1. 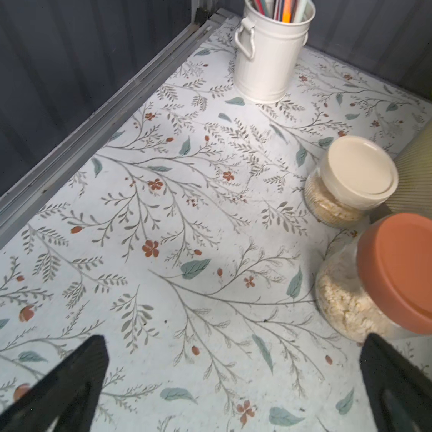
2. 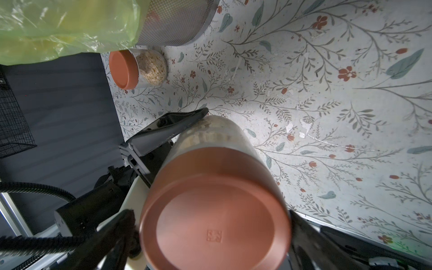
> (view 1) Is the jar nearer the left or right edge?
right
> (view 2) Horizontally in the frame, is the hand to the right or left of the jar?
right
